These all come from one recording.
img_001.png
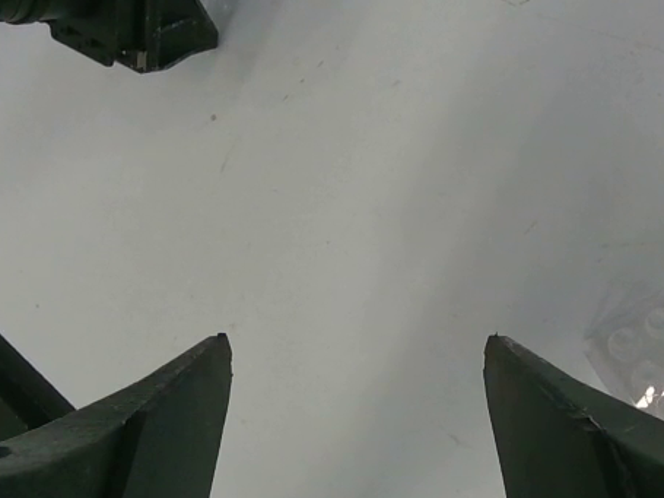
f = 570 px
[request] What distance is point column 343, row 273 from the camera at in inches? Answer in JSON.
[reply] {"value_in": 14}
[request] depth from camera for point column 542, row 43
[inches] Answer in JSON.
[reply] {"value_in": 12}
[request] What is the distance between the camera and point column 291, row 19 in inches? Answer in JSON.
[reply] {"value_in": 15}
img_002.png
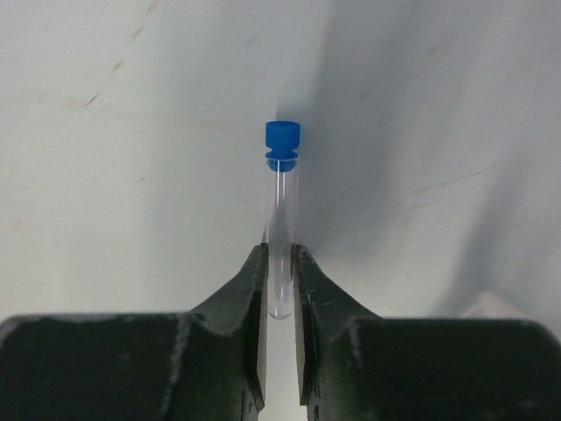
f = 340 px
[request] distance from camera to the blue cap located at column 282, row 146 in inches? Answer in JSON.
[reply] {"value_in": 5}
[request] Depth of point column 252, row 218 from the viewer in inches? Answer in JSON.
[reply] {"value_in": 6}
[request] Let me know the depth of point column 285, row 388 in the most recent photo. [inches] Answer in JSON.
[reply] {"value_in": 7}
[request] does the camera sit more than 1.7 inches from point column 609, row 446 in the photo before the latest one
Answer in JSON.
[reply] {"value": true}
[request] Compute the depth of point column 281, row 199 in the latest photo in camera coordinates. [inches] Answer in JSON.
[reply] {"value_in": 6}
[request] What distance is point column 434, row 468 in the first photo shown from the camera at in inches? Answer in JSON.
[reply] {"value_in": 13}
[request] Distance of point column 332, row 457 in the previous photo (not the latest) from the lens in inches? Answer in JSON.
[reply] {"value_in": 14}
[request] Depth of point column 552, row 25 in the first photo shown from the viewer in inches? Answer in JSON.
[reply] {"value_in": 12}
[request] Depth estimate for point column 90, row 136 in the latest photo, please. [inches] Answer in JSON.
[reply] {"value_in": 6}
